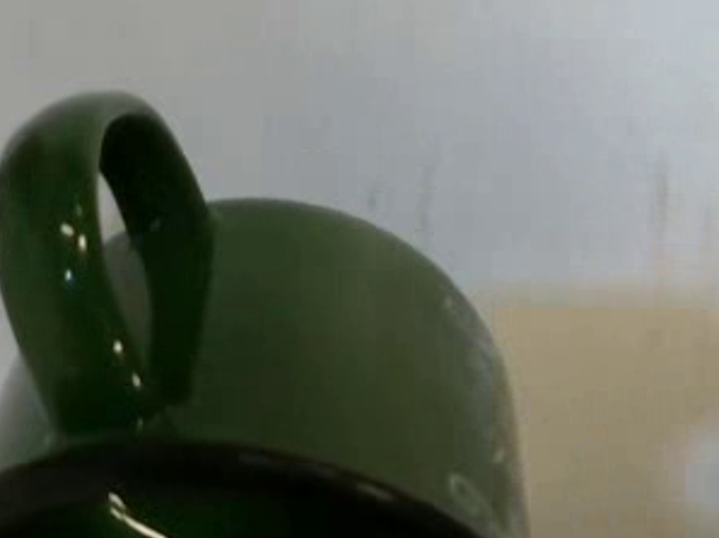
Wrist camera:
- estimated depth of the surface at column 408, row 20: 275 mm
- camera proximity the surface at column 88, row 334 vs the surface at column 408, row 182: the surface at column 88, row 334
- the surface at column 597, row 377 range from camera: 274 mm
